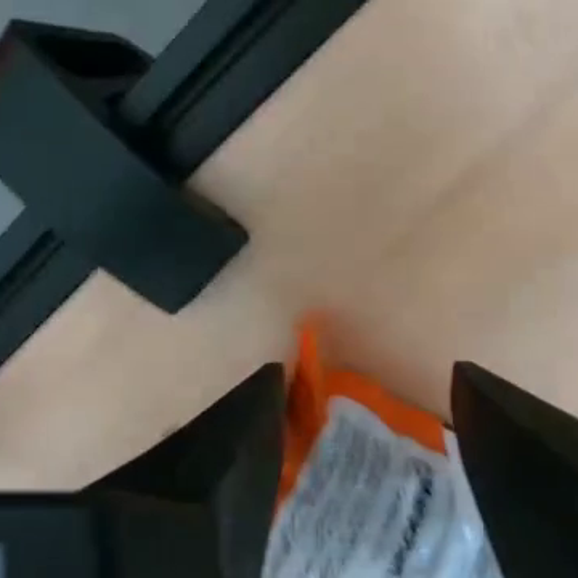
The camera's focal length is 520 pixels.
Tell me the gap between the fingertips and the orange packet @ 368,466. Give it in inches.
Around 0.7 in, I'd say.
